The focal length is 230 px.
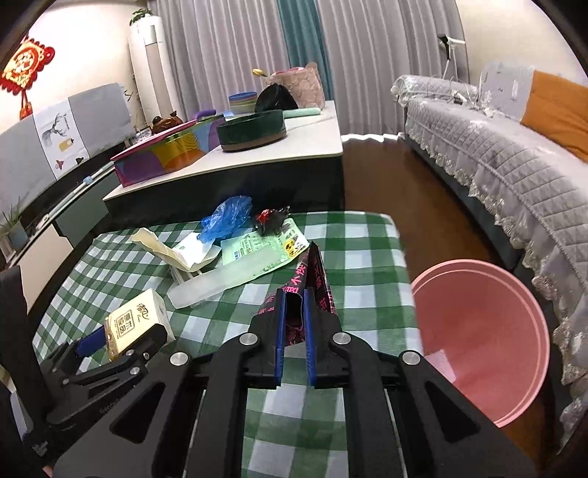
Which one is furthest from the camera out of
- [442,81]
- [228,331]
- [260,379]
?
[442,81]

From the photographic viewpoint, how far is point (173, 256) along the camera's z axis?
0.257 meters

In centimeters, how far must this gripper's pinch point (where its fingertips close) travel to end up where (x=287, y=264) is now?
15.9

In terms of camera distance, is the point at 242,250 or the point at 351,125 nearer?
the point at 242,250

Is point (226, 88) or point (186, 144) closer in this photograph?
point (186, 144)

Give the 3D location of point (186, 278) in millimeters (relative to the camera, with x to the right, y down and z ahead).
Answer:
(-151, 51, 289)

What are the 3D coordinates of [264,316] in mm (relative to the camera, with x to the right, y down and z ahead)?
(-13, 33, 96)

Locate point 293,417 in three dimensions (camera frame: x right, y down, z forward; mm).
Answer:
(0, 143, 143)

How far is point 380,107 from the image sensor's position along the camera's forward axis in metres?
1.654

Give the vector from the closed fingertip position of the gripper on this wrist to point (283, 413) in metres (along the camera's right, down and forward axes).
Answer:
(-0.010, 0.105, 0.018)

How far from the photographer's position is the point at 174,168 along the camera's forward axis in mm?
395

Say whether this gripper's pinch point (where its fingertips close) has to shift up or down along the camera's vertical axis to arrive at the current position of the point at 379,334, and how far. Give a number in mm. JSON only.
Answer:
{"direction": "down", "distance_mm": 51}

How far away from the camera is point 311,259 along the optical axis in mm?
151

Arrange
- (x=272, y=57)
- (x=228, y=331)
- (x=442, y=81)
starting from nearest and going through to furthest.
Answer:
(x=228, y=331)
(x=442, y=81)
(x=272, y=57)

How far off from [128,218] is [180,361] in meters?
0.551

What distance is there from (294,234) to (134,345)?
23.9cm

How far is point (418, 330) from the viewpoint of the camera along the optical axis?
0.603 ft

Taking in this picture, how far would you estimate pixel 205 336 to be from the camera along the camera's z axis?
21.9 centimetres

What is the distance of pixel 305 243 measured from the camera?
295mm

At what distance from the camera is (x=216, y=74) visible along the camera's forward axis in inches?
63.36

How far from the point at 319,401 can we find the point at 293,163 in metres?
0.303

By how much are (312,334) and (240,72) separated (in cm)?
223.8

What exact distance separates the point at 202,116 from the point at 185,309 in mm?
835

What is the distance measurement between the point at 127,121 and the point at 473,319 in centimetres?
220.0

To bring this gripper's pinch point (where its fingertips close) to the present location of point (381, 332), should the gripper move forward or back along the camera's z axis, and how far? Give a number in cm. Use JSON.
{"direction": "forward", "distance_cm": 6.1}

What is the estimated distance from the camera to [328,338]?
8.0 cm

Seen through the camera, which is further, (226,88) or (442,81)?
(226,88)
